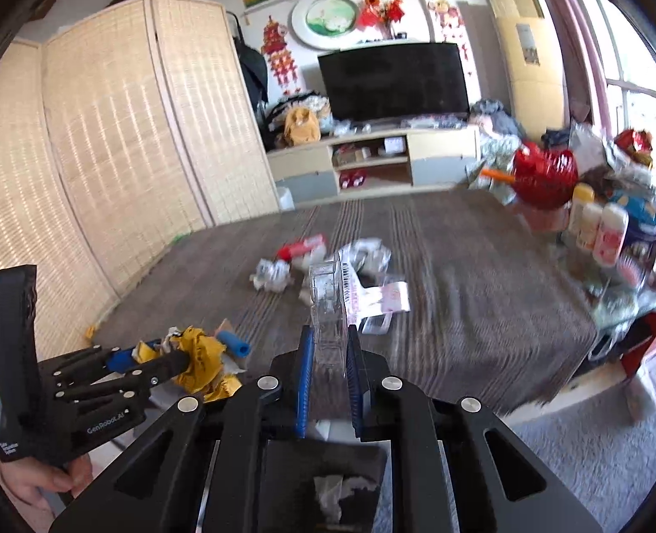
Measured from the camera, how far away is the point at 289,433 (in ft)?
0.20

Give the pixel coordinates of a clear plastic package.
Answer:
(326, 301)

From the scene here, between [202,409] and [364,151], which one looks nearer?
[202,409]

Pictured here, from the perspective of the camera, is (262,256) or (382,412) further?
(262,256)

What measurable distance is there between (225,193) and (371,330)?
92.3 cm

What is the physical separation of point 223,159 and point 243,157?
0.443 feet

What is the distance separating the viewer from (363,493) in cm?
36.9

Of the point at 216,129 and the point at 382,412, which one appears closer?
the point at 382,412

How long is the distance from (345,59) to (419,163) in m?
0.97

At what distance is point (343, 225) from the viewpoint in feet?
1.89

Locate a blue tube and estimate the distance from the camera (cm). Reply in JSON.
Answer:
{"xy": [235, 345], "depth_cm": 17.9}

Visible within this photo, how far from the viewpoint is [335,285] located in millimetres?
144

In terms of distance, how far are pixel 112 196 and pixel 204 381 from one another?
87.7 centimetres

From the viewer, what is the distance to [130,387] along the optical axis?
0.353 feet

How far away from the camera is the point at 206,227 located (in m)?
0.94

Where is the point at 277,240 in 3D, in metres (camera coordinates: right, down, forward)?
(-0.116, -0.061, 0.592)

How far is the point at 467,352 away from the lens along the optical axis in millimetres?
246

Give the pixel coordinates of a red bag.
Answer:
(542, 171)

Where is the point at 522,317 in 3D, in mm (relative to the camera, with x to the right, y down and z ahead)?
(245, 63, 255)

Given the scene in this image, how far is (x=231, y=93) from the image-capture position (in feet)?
3.11
